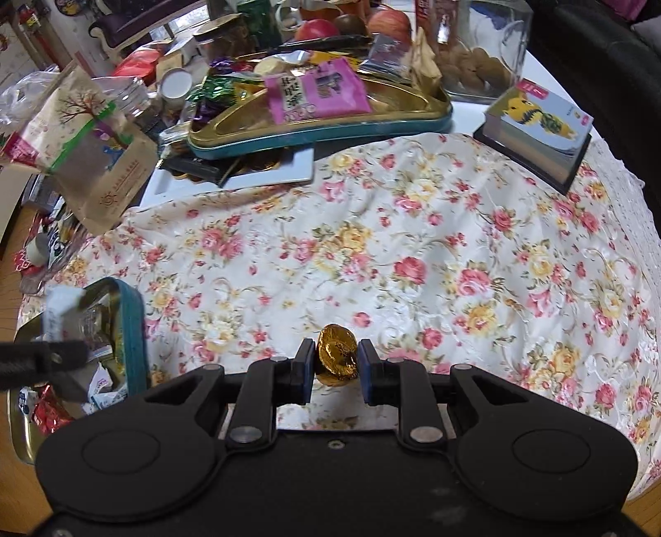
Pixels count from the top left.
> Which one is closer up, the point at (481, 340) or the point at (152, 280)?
point at (481, 340)
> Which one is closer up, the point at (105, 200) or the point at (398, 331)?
point at (398, 331)
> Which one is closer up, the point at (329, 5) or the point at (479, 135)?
point at (479, 135)
